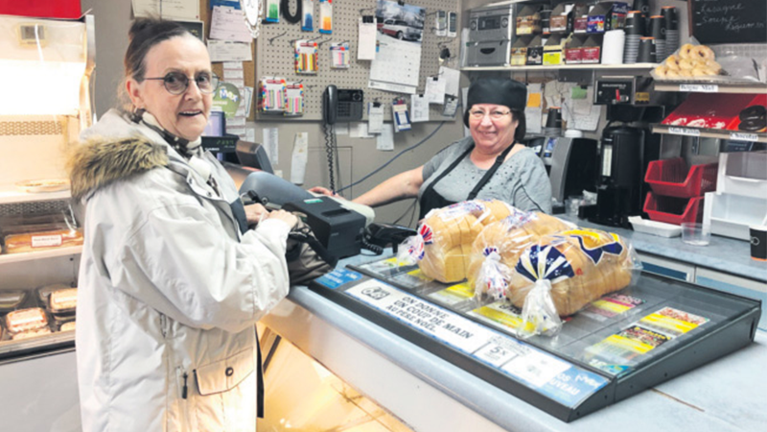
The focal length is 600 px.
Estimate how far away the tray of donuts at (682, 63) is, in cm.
295.3
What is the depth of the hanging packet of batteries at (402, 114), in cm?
450.8
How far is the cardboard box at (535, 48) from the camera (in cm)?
411.3
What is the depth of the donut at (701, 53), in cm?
296.5
